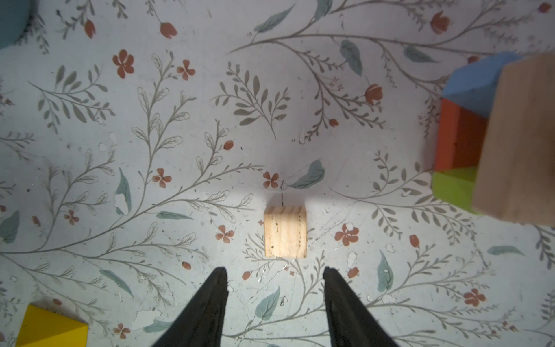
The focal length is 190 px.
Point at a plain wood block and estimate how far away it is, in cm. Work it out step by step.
Position in the image: (285, 231)
Edge pixels: (264, 232), (307, 231)
Size in the image = sqrt((307 - 264)^2 + (232 - 231)^2) = 43 px
Real size ≈ 2.9 cm
Distance = focal length * real size / size in the image = 190 * 2.9 / 43 = 12.8 cm
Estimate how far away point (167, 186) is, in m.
0.149
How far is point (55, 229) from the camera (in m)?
0.162
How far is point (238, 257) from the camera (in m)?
0.154
